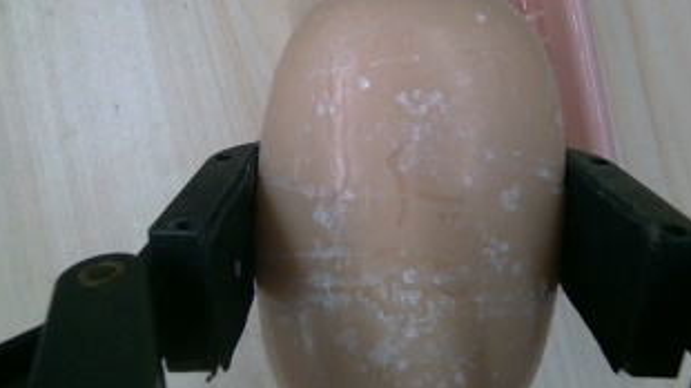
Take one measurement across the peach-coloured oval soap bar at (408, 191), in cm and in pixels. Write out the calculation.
Real size ≈ 5.0 cm
Edges: (259, 191), (560, 191)
Size in pixels = 560 - 259 = 301 px
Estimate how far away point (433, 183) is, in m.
0.069
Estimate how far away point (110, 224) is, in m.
0.177
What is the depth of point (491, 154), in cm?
7.1
